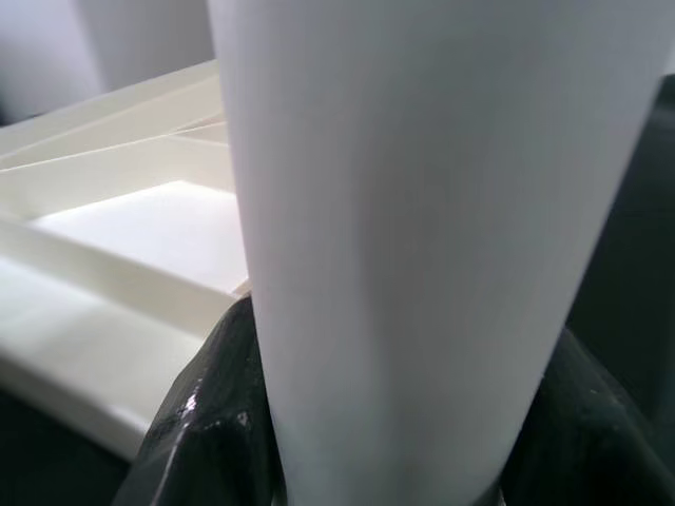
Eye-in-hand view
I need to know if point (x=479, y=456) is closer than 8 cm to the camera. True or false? true
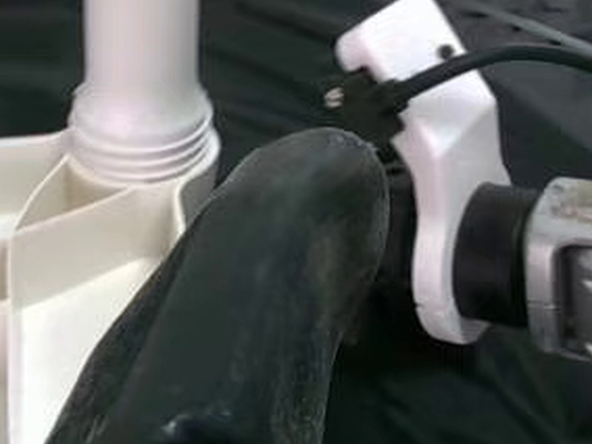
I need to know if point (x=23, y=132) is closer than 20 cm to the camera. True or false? false
